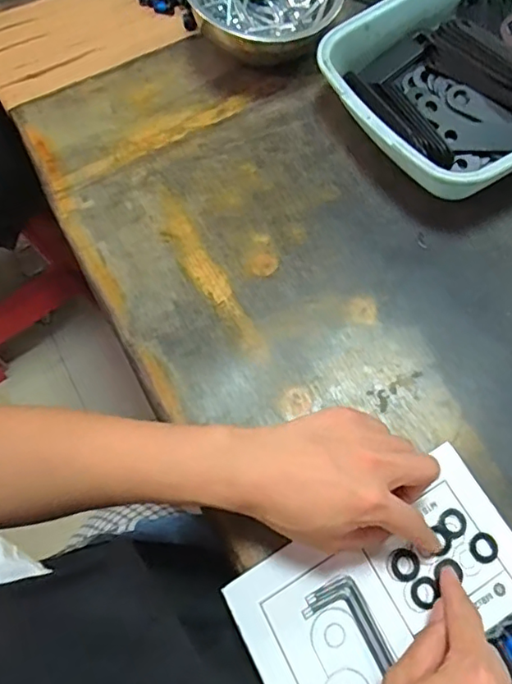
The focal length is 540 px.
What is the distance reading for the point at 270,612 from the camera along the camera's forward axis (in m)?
0.38

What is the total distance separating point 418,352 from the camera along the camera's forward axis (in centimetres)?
44.7

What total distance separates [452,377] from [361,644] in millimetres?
201

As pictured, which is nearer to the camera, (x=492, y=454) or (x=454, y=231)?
(x=492, y=454)

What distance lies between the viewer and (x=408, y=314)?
464 mm

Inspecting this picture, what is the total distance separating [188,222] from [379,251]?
184 mm

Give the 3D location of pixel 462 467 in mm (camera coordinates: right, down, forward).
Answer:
(154, 92, 404)

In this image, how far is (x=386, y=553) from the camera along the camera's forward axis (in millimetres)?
385

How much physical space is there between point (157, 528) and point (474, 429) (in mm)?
300

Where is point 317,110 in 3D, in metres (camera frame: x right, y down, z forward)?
(0.066, -0.250, 0.560)

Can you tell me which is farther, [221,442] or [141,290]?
[141,290]

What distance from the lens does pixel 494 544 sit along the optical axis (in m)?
0.38

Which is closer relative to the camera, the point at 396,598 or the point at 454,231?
the point at 396,598

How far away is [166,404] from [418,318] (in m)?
0.22

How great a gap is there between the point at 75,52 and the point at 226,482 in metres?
0.55

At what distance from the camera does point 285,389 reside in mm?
446

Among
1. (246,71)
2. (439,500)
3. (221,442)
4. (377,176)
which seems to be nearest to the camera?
(221,442)

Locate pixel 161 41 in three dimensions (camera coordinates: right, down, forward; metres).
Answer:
(-0.113, -0.363, 0.636)

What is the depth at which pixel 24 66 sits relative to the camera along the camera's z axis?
0.63m

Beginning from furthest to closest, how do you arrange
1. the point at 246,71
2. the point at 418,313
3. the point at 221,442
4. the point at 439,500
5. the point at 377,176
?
the point at 246,71 → the point at 377,176 → the point at 418,313 → the point at 439,500 → the point at 221,442

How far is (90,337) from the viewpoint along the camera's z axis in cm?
130.9

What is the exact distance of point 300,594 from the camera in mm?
381

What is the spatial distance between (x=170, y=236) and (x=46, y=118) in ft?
0.71
